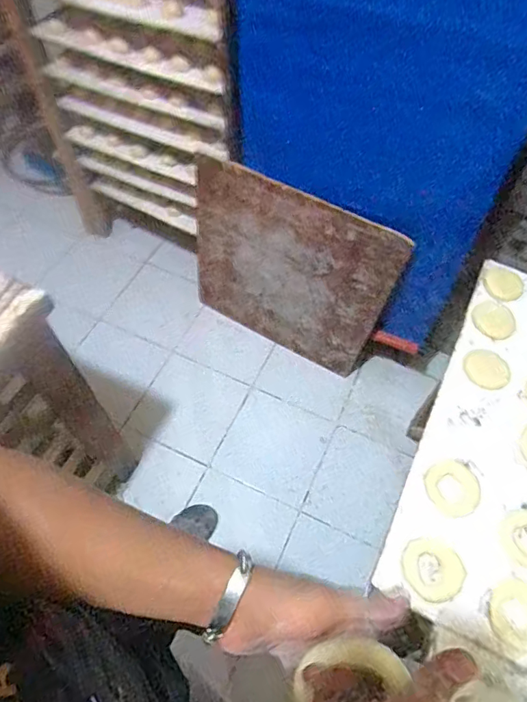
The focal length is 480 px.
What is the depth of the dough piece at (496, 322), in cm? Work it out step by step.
Endpoints: (471, 320), (515, 320)
Physical size ≈ 7.0 cm
Size in pixels = 515 − 471 = 44 px
Depth = focal length × physical size ÷ size in pixels = 480 × 7.0 ÷ 44 = 76.4 cm
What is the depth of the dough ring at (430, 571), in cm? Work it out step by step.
Endpoints: (402, 571), (466, 571)
Physical size ≈ 7.6 cm
Size in pixels = 466 − 402 = 64 px
Depth = focal length × physical size ÷ size in pixels = 480 × 7.6 ÷ 64 = 57.0 cm
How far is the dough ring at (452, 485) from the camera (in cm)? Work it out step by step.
Endpoints: (424, 487), (480, 488)
Physical size ≈ 7.3 cm
Size in pixels = √((480 − 424)² + (488 − 487)²) = 56 px
Depth = focal length × physical size ÷ size in pixels = 480 × 7.3 ÷ 56 = 62.6 cm
